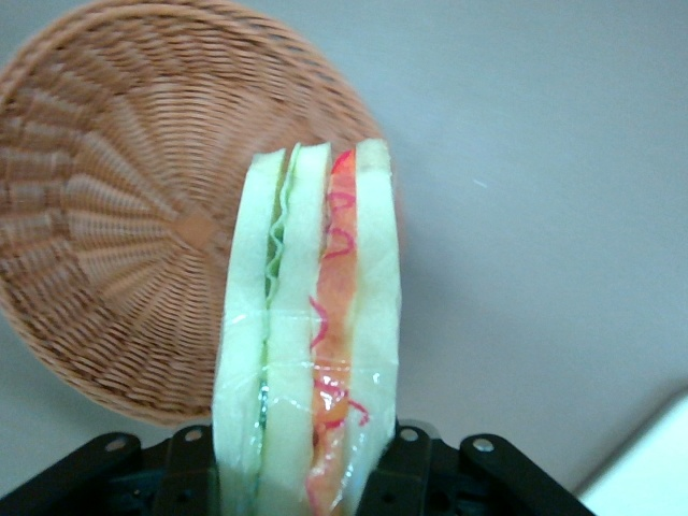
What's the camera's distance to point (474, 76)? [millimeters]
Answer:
It's 292 millimeters away.
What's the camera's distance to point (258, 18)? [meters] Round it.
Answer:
It's 0.24 meters away.
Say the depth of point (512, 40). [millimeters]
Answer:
Estimated at 285 millimeters.
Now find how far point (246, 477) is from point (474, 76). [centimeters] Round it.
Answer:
The distance is about 29 centimeters.
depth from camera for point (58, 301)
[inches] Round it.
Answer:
12 inches, roughly.
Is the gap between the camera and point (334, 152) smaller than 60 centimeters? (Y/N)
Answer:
Y
